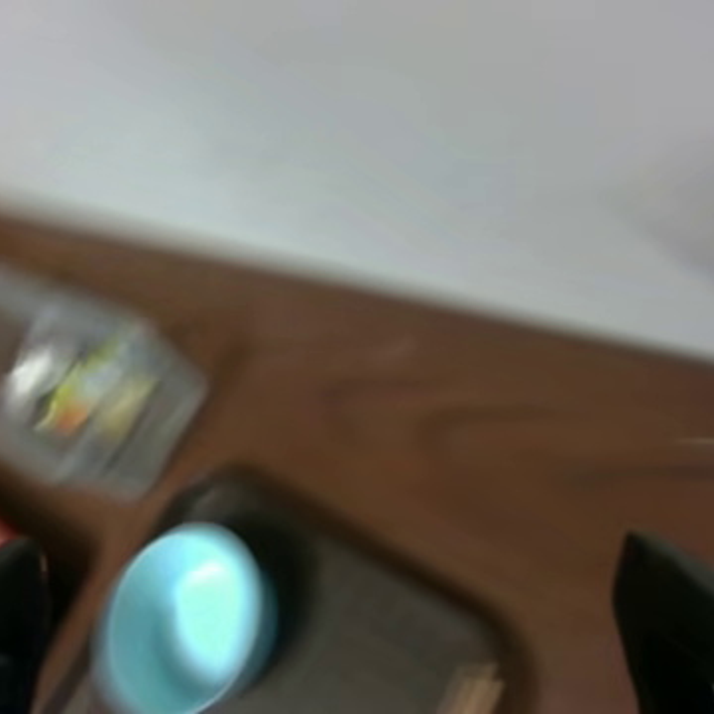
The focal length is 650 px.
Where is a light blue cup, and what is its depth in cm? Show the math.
Pixel: (185, 637)
Opposite edges: (104, 618), (274, 618)
Apparent size = 274 - 104 = 170 px
True size ≈ 12.5 cm
Depth = focal length * true size / apparent size = 650 * 12.5 / 170 = 47.8 cm
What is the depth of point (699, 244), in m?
0.325
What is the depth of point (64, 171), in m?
0.674
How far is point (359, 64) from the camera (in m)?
0.327
